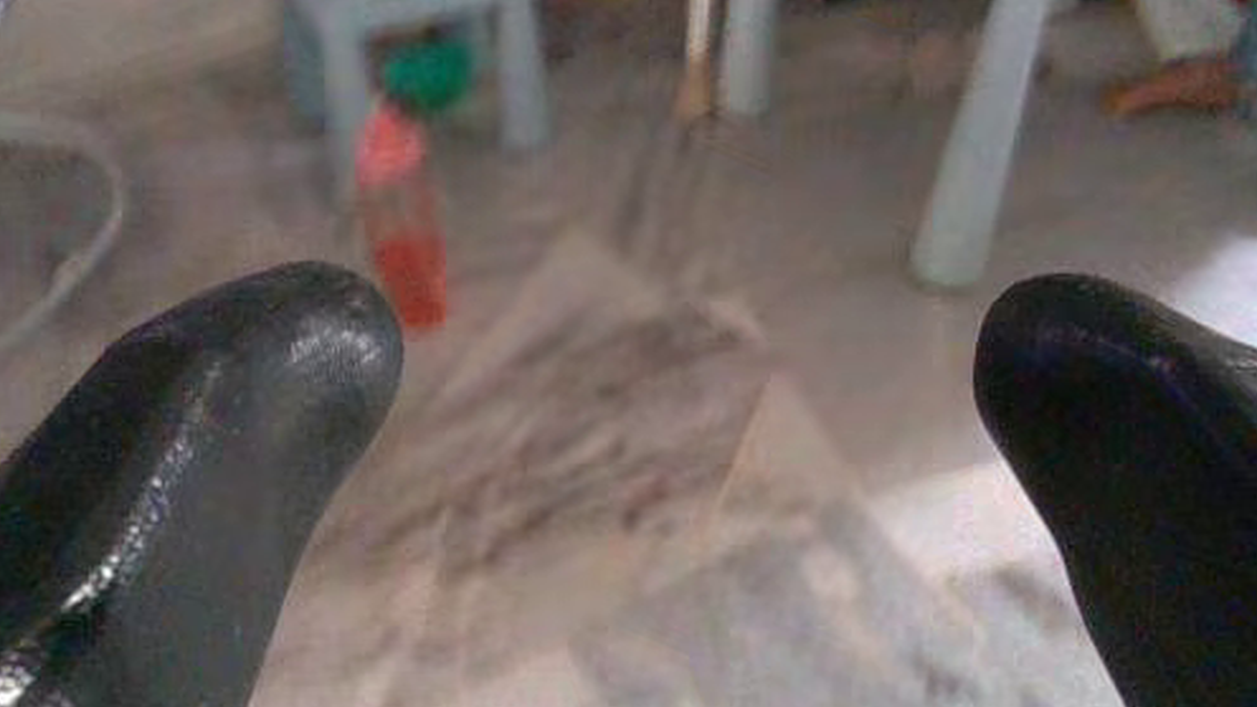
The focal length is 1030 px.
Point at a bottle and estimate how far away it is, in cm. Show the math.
Location: (396, 203)
Edge pixels: (363, 223), (438, 210)
Apparent span = √((438 - 363)² + (223 - 210)²) = 76 px
Physical span ≈ 8.2 cm
Depth = focal length · physical span / apparent span = 1030 · 8.2 / 76 = 111.1 cm
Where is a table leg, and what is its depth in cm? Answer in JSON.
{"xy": [959, 221], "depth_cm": 118.8}
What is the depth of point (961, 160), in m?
1.154
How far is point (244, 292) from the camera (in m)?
0.084
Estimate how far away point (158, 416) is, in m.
0.066
